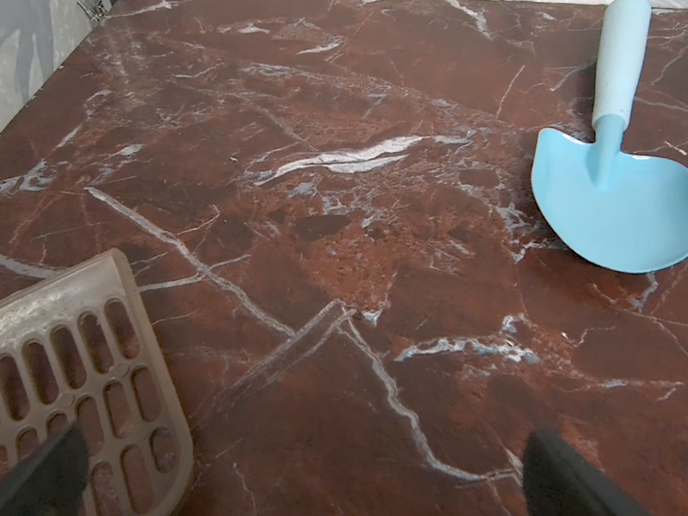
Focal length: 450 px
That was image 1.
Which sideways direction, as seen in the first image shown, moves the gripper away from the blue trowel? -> left
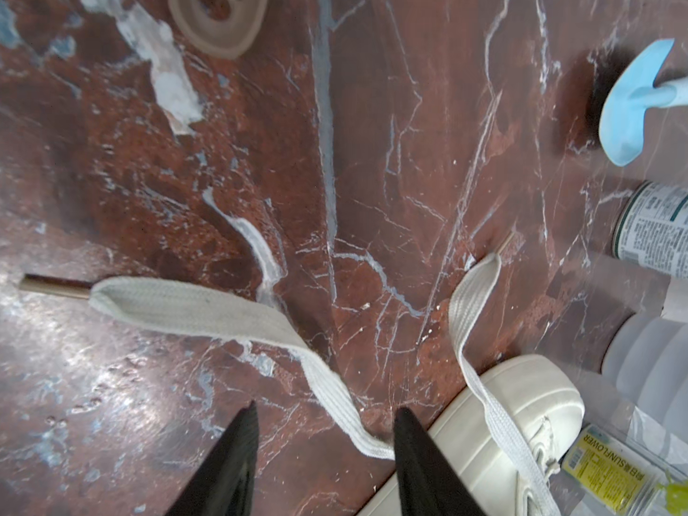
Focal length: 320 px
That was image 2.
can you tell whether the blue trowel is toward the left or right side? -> right
